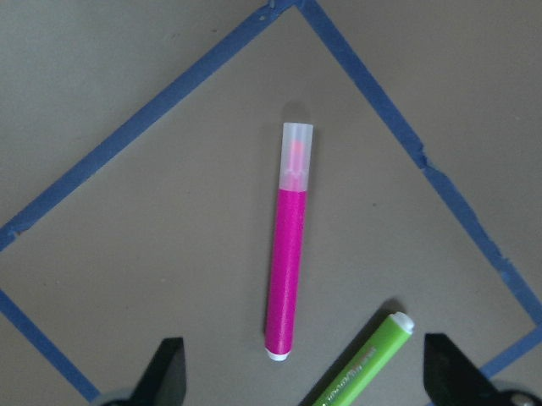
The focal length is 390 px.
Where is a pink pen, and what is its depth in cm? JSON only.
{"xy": [296, 134], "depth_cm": 20.4}
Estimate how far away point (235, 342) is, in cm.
23.3
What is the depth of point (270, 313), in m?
0.22
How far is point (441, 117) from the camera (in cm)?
21.1
